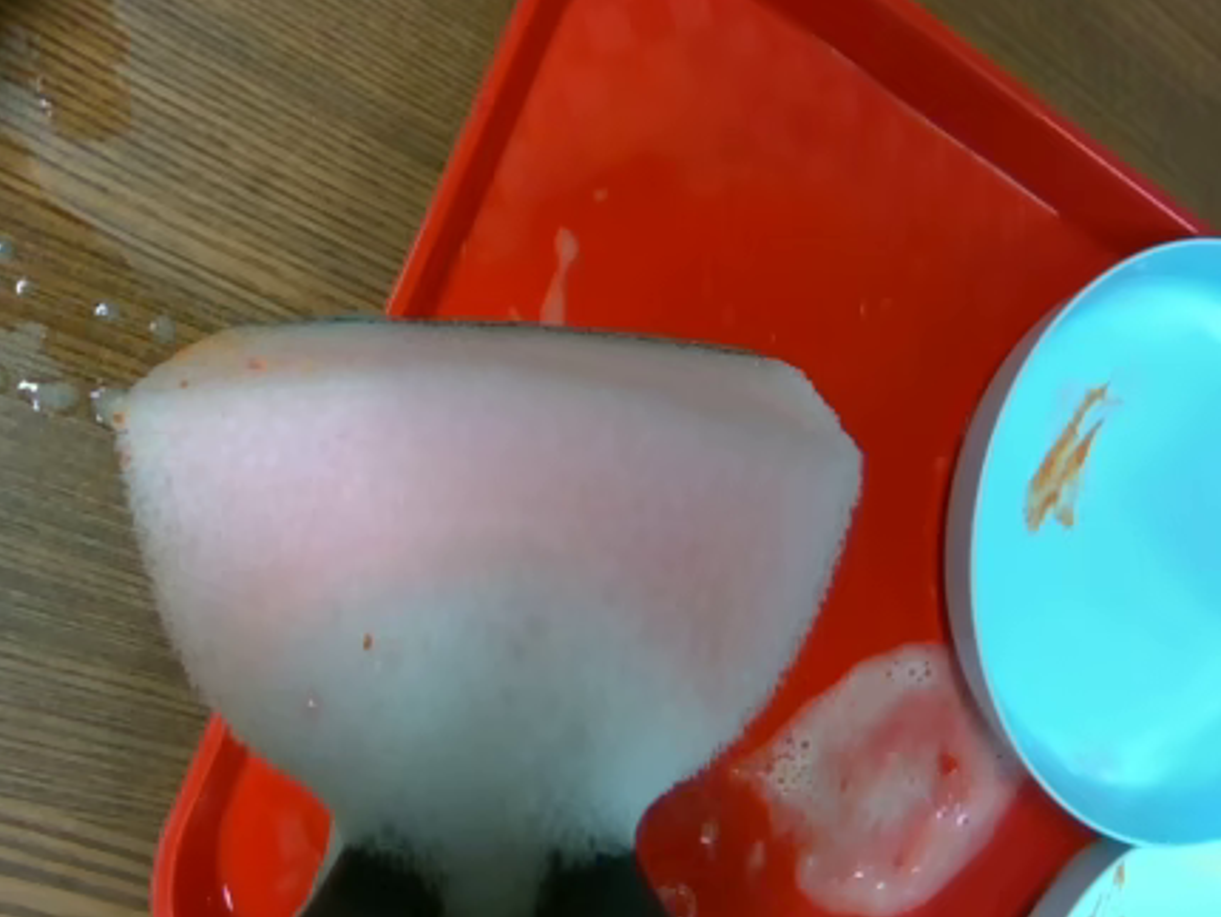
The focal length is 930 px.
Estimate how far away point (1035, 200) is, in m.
0.280
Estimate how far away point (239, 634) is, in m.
0.080
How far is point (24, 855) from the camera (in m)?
0.197
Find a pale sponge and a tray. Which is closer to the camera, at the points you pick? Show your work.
Pale sponge: pixel (489, 526), depth ≈ 7.6 cm
Tray: pixel (756, 174), depth ≈ 24.7 cm
Depths: 7.6 < 24.7
Closer to the camera: pale sponge
